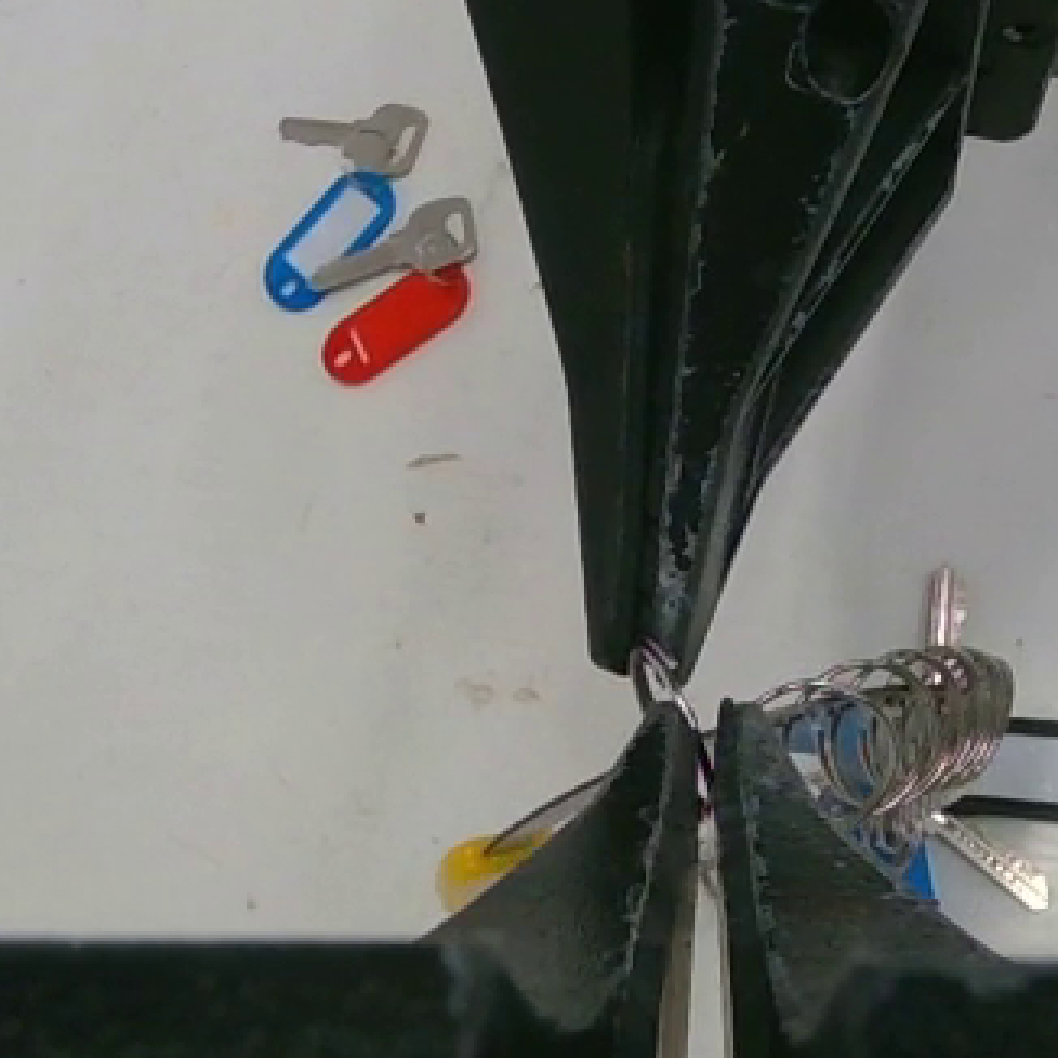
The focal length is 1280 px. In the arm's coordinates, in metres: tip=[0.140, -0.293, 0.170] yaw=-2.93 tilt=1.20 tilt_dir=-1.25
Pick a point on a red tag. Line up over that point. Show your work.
Red tag: pixel (423, 303)
Going straight down, the gripper lands at: (905, 849)
Offset right in the image: about -0.131 m
Offset up in the image: about 0.154 m
Image right, in the arm's axes = (cos(yaw), sin(yaw)) = (cos(-2.93), sin(-2.93)) = (-0.978, -0.210)
Image up, in the arm's axes = (-sin(yaw), cos(yaw)) = (0.210, -0.978)
Move = offset right * image right + offset up * image up = -0.131 * (-0.978, -0.210) + 0.154 * (0.210, -0.978) = (0.160, -0.123) m
Goal = tip + move = (0.140, -0.293) + (0.160, -0.123) = (0.300, -0.416) m
Distance to move = sqrt(0.160^2 + (-0.123)^2) = 0.202 m
Lined up to begin with (within 0.02 m)? 0.202 >= 0.02, so no
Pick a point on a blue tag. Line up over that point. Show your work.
Blue tag: pixel (358, 206)
Going straight down, the gripper lands at: (905, 849)
Offset right in the image: about -0.155 m
Offset up in the image: about 0.190 m
Image right, in the arm's axes = (cos(yaw), sin(yaw)) = (cos(-2.93), sin(-2.93)) = (-0.978, -0.210)
Image up, in the arm's axes = (-sin(yaw), cos(yaw)) = (0.210, -0.978)
Move = offset right * image right + offset up * image up = -0.155 * (-0.978, -0.210) + 0.190 * (0.210, -0.978) = (0.191, -0.153) m
Goal = tip + move = (0.140, -0.293) + (0.191, -0.153) = (0.331, -0.446) m
Distance to move = sqrt(0.191^2 + (-0.153)^2) = 0.245 m
Lined up to begin with (within 0.02 m)? 0.245 >= 0.02, so no
